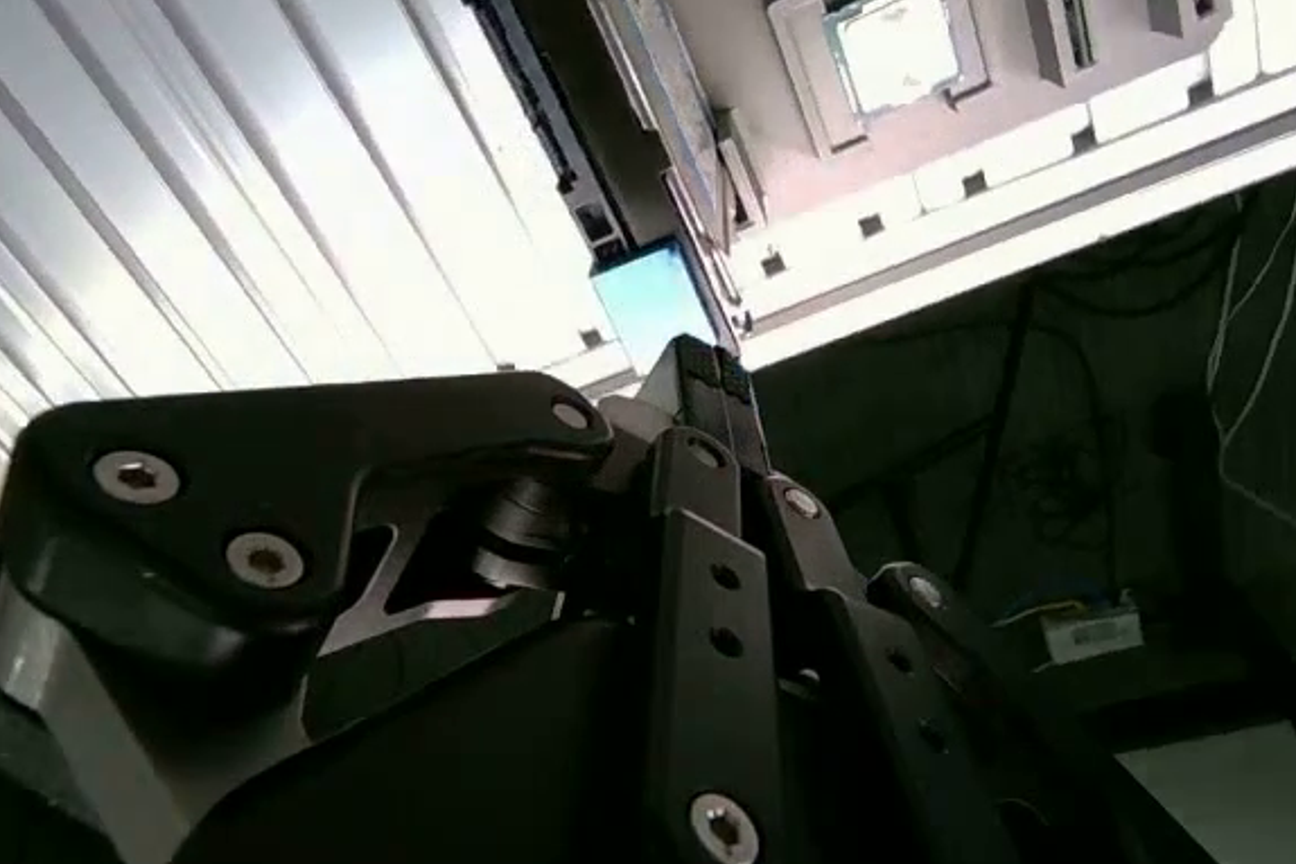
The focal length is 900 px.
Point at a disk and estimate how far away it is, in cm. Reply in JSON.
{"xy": [653, 305], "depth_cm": 19.4}
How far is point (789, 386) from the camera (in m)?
1.302
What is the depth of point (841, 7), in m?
0.287
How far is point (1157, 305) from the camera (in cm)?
122.2
